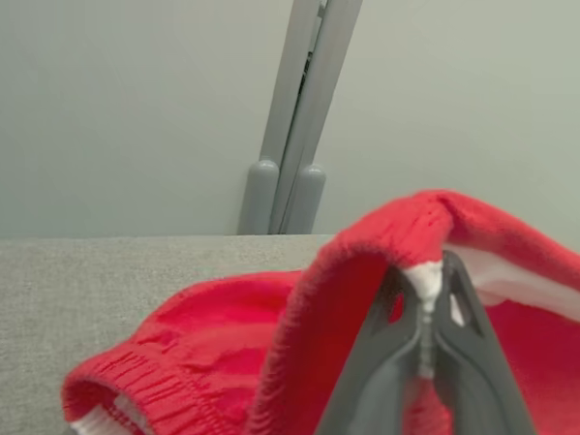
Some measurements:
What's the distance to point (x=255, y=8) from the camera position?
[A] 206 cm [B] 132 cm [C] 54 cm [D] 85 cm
[C] 54 cm
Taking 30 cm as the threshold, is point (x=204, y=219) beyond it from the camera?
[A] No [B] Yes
[B] Yes
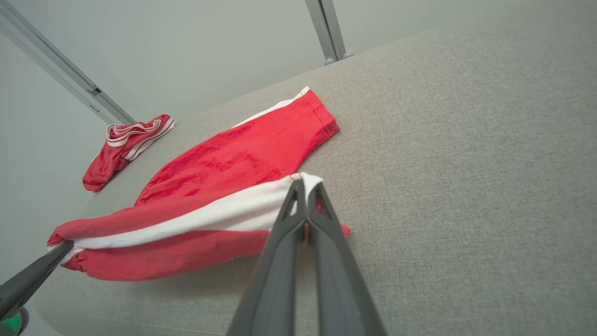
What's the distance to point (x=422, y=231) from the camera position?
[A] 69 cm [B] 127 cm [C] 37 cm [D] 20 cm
[D] 20 cm
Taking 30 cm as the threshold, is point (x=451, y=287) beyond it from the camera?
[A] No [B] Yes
[A] No
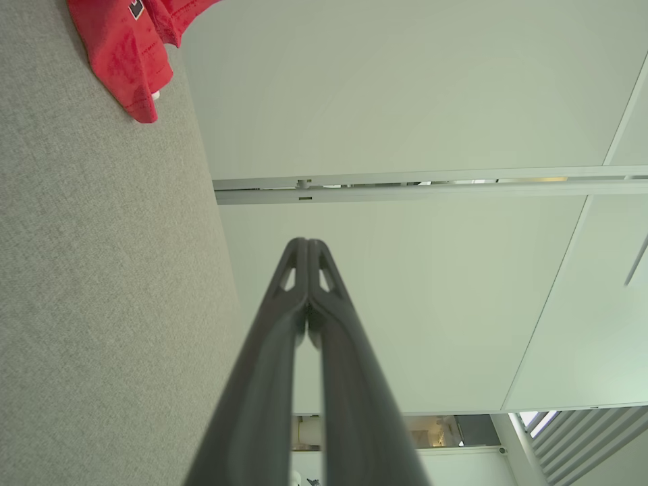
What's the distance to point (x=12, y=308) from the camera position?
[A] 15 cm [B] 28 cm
[A] 15 cm
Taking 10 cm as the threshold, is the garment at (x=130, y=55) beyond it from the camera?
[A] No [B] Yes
[B] Yes
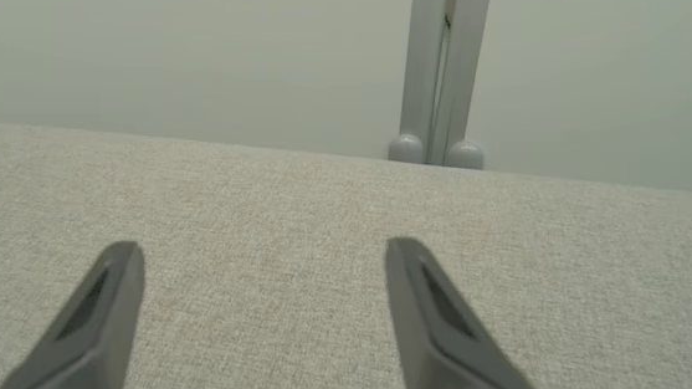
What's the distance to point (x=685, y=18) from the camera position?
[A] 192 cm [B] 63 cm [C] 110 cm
[B] 63 cm
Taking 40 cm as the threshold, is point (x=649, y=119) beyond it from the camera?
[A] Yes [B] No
[A] Yes
